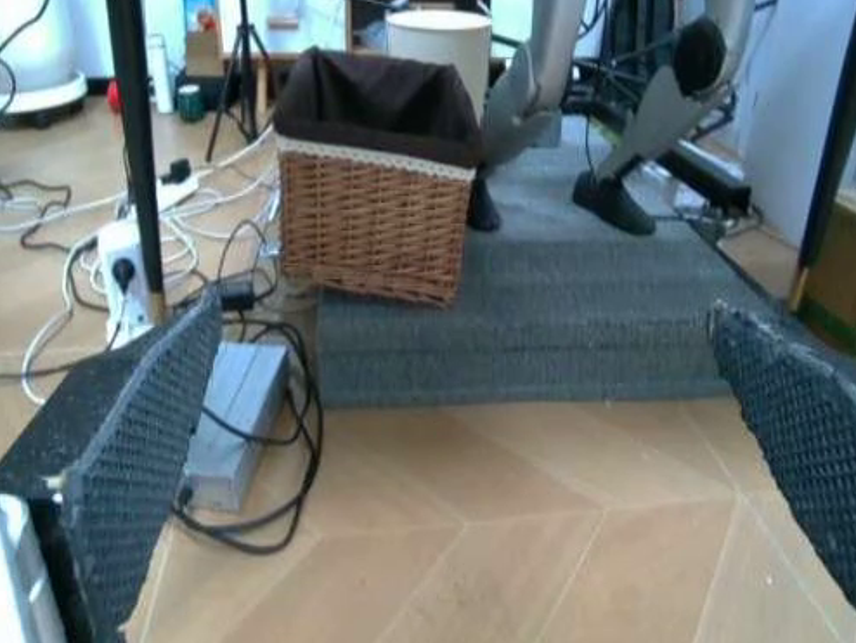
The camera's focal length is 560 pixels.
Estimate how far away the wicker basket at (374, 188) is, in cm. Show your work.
Real size ≈ 28.7 cm
Opposite edges: (283, 193), (470, 184)
Size in pixels = √((470 - 283)² + (193 - 184)²) = 187 px
Distance from the camera = focal length · real size / size in pixels = 560 · 28.7 / 187 = 85.9 cm
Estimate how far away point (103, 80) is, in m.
2.381
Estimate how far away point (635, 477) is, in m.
0.824
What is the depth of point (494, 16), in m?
2.189
